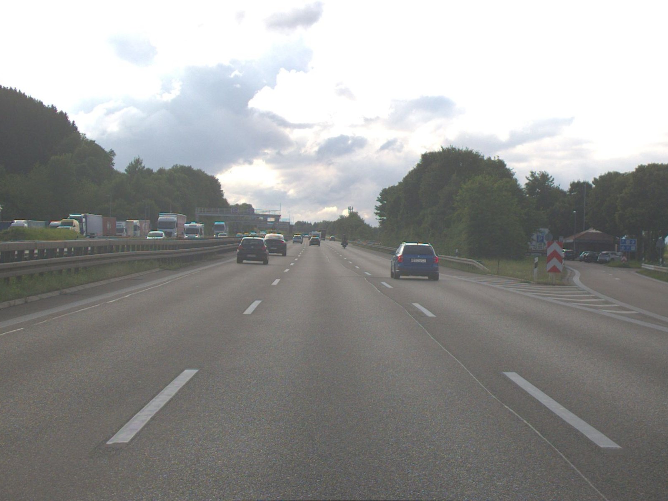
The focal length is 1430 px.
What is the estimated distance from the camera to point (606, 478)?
9.14m

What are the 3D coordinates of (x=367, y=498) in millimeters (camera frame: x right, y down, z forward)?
(194, 1442, 8361)

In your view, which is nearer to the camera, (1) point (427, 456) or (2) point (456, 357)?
(1) point (427, 456)

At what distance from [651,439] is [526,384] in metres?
3.84

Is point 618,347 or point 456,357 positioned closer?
point 456,357

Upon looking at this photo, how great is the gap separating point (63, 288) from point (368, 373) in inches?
755

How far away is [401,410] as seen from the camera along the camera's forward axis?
12700 millimetres

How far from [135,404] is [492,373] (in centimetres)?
490

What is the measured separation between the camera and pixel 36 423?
1158cm

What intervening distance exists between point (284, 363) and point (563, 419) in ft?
18.5

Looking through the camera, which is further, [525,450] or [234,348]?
[234,348]

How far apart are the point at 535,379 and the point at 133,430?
18.9 feet

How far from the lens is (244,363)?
56.0 feet

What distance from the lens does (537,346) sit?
20.6 meters

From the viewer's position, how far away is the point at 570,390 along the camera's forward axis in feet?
47.6

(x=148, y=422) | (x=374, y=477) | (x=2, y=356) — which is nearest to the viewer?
(x=374, y=477)

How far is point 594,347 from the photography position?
20503mm

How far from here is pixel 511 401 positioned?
1345 cm

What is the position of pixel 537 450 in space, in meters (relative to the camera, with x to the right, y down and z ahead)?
(1.46, 1.42, 10.24)

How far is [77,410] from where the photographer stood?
41.2 ft

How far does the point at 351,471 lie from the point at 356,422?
8.17 feet

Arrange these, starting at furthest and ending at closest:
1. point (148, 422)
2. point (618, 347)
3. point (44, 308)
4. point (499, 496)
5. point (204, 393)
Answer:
point (44, 308) > point (618, 347) > point (204, 393) > point (148, 422) > point (499, 496)

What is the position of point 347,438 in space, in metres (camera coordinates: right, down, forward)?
(0.10, 1.41, 10.85)
